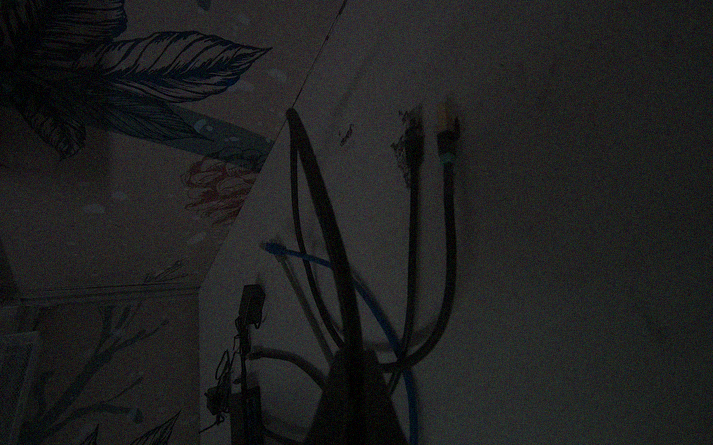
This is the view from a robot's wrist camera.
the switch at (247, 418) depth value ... 36.4 cm
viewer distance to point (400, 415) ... 19.4 cm
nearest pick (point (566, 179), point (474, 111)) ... point (566, 179)
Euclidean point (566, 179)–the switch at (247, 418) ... 45.9 cm
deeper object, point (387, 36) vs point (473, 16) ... point (387, 36)
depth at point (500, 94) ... 15.8 cm
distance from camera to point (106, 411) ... 61.2 cm
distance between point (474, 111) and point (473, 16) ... 6.6 cm
